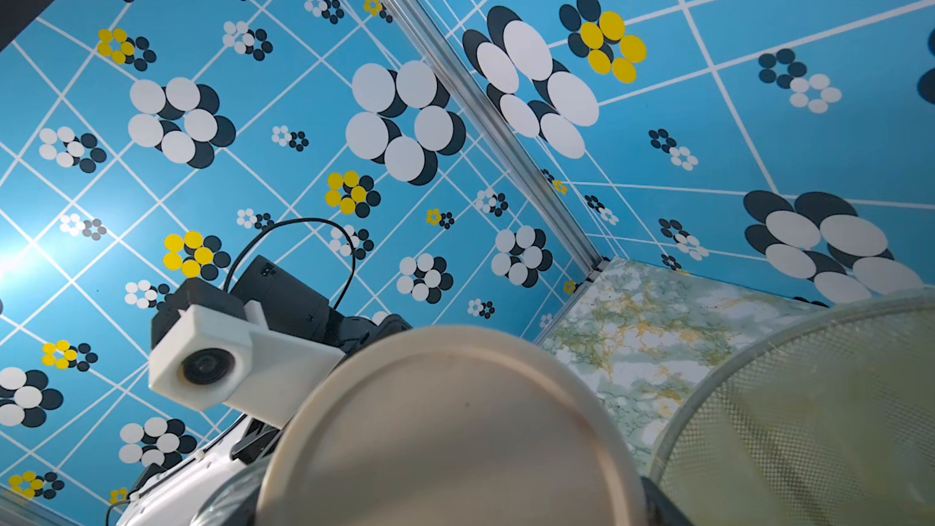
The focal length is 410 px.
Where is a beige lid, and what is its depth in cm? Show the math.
Position in the image: (450, 522)
Endpoints: (262, 487), (640, 487)
Size in pixels = 640 - 262 = 378 px
Real size ≈ 7.3 cm
Distance = focal length * real size / size in pixels = 410 * 7.3 / 378 = 7.9 cm
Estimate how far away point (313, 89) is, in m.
0.736
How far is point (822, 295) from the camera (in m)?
0.513
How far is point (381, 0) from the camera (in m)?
0.741
